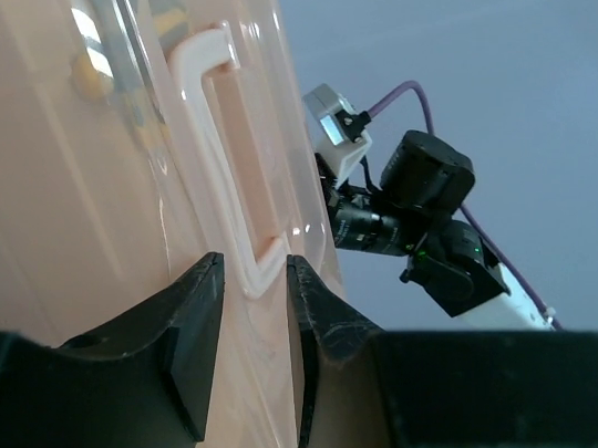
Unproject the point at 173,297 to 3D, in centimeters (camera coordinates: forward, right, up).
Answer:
(10.0, -2.9, -1.7)

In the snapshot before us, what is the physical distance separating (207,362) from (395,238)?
0.32m

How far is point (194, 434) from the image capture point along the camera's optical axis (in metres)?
0.10

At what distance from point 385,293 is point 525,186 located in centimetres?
30.6

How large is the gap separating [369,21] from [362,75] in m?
0.08

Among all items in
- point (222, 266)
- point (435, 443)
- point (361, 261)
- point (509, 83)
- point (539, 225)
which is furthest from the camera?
point (361, 261)

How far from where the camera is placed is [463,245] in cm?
41.0

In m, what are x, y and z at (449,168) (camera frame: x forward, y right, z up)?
(0.370, 0.125, 0.046)

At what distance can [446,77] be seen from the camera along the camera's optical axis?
665 mm

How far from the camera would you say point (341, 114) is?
34.2 cm

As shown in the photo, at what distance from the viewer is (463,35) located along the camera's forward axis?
25.12 inches

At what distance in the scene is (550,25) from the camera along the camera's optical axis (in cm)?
60.9

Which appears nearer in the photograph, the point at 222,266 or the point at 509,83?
the point at 222,266

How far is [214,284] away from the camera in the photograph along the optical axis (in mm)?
126

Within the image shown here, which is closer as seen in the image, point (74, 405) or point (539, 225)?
point (74, 405)

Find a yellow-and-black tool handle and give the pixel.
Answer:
(164, 22)

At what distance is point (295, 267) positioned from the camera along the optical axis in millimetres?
127

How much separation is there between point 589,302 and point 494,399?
87.2 centimetres

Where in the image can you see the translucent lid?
(22, 166)
